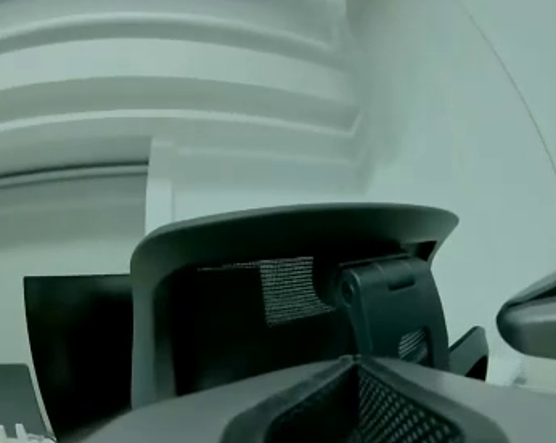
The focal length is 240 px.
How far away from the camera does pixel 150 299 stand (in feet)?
0.54

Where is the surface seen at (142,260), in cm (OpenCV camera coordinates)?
(-9.1, 2.5, 15.9)

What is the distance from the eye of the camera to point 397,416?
64mm

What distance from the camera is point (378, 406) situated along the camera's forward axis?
2.93 inches

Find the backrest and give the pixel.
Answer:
[293,292]

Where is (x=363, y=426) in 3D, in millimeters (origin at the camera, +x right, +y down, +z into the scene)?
(32, 92, 83)

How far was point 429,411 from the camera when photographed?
1.99 inches

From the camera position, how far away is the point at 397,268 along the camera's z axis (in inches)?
5.21

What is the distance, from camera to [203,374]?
0.549 ft

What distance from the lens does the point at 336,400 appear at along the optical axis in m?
0.08

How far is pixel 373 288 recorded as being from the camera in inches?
5.07
